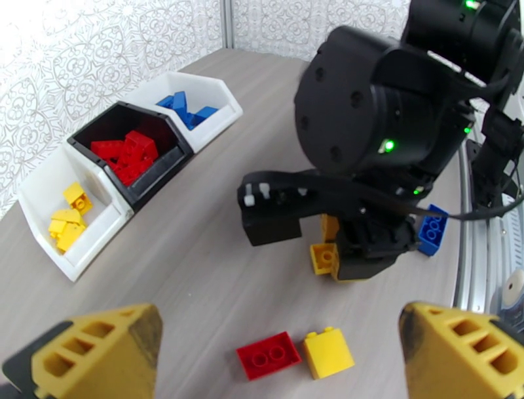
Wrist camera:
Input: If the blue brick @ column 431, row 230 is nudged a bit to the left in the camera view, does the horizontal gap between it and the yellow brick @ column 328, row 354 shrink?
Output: yes
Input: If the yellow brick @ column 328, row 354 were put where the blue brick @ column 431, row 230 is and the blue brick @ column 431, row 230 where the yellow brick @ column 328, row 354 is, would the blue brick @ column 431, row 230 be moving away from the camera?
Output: no
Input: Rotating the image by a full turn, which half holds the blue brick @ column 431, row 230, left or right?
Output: right
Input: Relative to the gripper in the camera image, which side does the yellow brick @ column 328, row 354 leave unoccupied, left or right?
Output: left
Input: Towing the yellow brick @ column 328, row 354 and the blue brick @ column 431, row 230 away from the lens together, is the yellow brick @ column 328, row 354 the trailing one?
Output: yes
